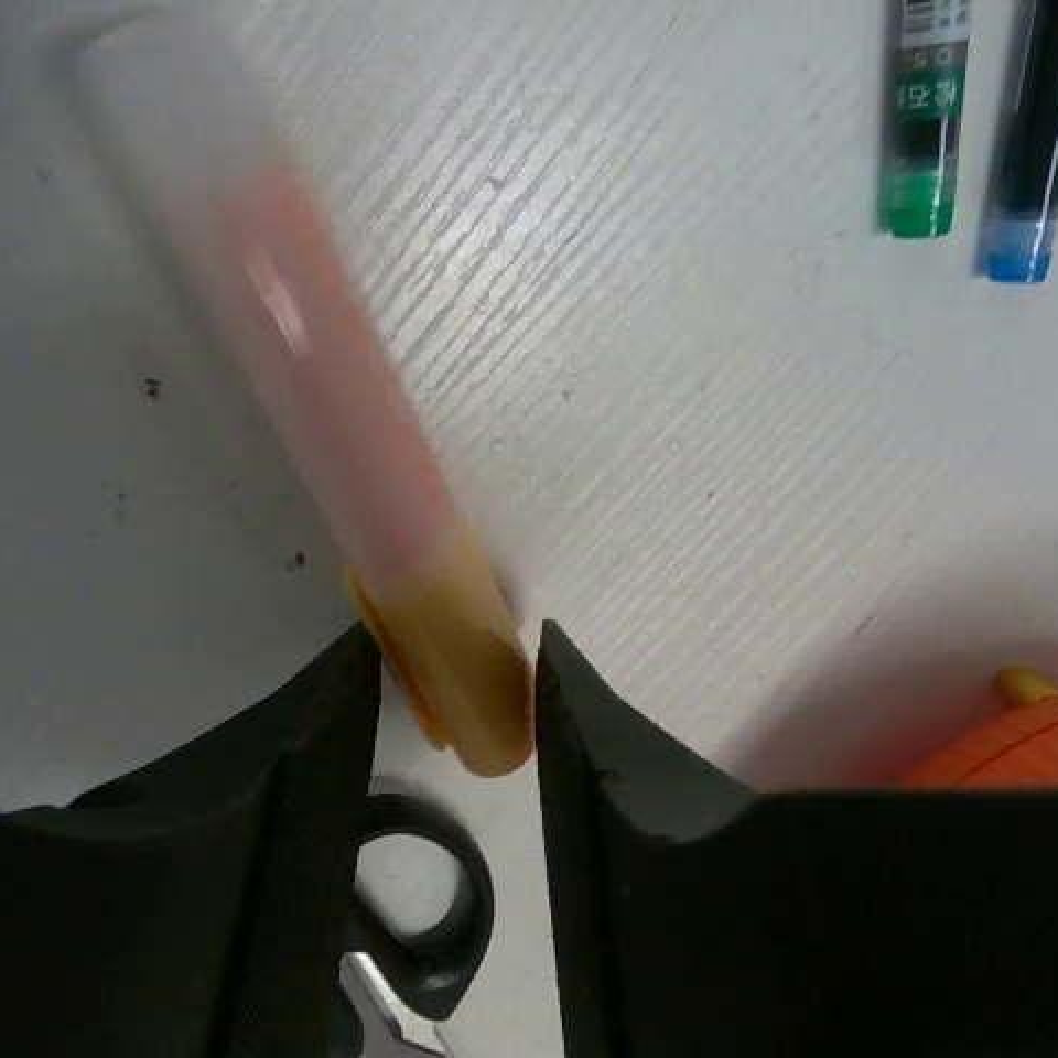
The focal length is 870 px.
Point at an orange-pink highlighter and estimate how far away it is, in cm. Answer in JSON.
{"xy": [168, 87], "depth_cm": 10.8}
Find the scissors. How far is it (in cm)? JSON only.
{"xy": [404, 981], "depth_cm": 17.6}
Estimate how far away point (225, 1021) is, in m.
0.07
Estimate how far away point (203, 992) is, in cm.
6.4
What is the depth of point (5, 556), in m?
0.12
